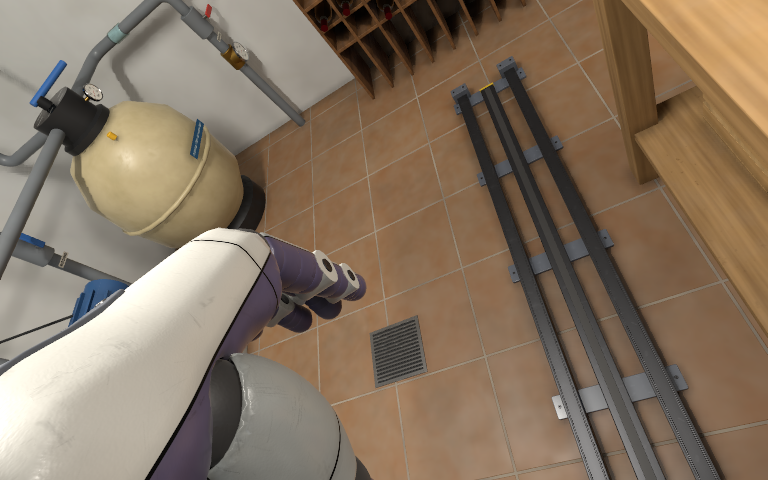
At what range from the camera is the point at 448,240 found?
1.60 metres

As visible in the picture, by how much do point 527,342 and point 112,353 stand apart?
1325 millimetres

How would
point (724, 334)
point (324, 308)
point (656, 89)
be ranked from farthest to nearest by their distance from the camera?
1. point (656, 89)
2. point (724, 334)
3. point (324, 308)

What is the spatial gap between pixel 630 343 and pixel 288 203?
1640 millimetres

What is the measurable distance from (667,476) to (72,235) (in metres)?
2.51

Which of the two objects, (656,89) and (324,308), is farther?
(656,89)

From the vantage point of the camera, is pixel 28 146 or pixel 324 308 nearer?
pixel 324 308

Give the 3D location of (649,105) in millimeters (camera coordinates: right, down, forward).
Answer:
(641, -325, 1061)

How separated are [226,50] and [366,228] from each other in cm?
112.2

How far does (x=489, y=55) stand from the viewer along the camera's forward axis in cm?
193.0

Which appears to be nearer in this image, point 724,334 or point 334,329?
point 724,334

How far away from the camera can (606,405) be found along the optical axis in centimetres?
109.7

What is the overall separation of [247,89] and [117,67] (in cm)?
63.2

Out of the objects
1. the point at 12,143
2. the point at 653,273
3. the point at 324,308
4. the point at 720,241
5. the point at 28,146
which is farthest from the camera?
the point at 12,143

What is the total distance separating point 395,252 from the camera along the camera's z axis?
1.71 metres

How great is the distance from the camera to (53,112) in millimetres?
1693

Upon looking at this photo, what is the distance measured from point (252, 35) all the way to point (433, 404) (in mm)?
1910

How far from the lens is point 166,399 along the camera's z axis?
75 mm

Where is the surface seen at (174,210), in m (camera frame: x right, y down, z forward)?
(-0.915, -0.129, 1.919)

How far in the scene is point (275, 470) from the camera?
0.09 m

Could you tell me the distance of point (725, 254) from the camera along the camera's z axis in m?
0.91

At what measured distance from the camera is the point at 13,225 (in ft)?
4.76

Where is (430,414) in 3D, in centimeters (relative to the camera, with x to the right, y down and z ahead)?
(14.2, 53.3, 134.2)
